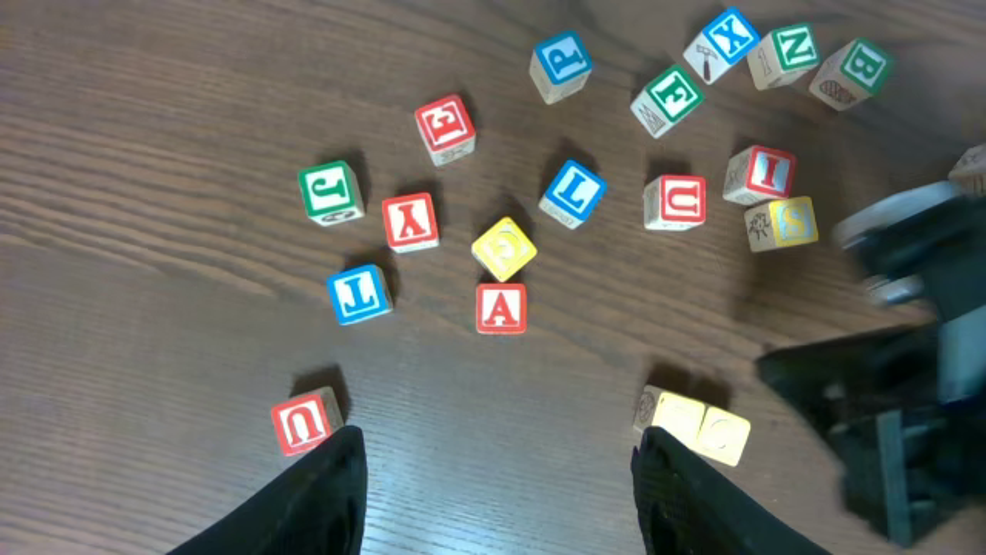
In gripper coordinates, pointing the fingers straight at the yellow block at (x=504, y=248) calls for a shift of 0.5 cm right and 4.8 cm down.
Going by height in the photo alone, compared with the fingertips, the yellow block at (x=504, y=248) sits higher.
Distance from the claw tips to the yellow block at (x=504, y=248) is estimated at 22.0 cm.
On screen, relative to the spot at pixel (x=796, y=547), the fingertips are higher.
